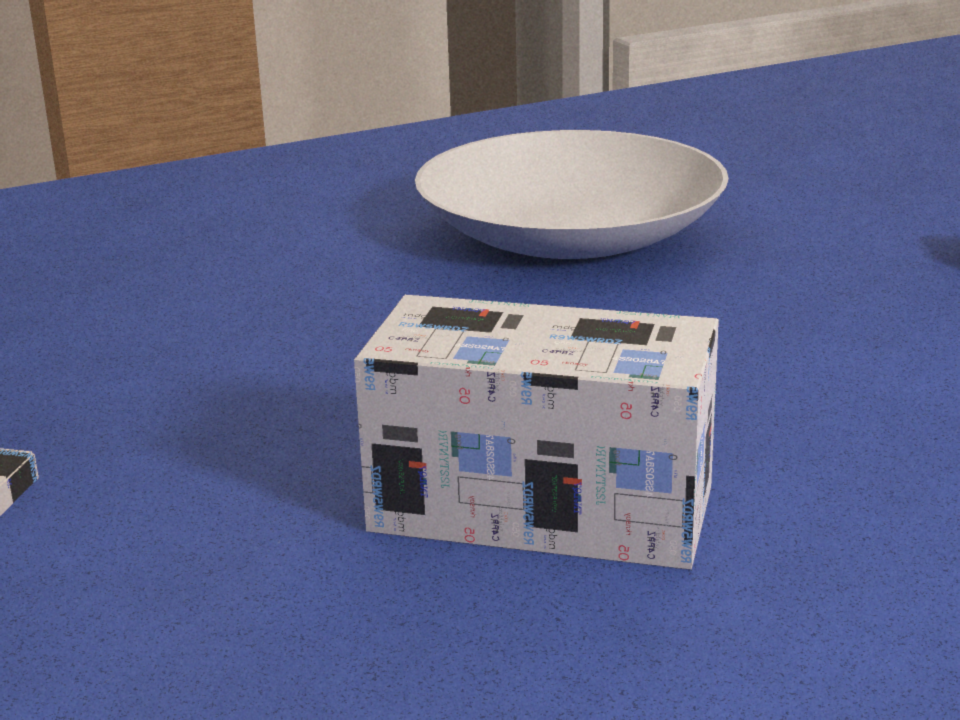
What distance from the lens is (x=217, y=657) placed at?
0.52 meters

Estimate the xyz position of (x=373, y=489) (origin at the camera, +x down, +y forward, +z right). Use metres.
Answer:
(0.050, 0.577, -0.041)

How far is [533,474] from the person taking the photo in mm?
555

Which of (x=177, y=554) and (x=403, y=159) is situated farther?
(x=403, y=159)

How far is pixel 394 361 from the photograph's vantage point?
551 millimetres

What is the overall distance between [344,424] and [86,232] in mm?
317

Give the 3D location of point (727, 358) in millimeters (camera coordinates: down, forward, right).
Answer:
(-1, 722, 120)

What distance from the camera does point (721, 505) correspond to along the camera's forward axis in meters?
0.60

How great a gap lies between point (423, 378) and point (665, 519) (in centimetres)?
10.4

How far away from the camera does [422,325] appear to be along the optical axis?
579 mm

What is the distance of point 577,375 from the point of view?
53.5 cm

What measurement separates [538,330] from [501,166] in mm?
381

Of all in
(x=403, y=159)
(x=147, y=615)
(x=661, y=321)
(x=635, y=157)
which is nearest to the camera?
(x=147, y=615)

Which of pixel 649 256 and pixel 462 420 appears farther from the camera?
pixel 649 256

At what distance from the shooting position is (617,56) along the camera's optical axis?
2.17 meters

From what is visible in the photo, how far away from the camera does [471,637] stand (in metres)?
0.52

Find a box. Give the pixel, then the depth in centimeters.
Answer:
[539,428], 54.6 centimeters

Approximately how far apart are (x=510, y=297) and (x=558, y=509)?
0.839 ft
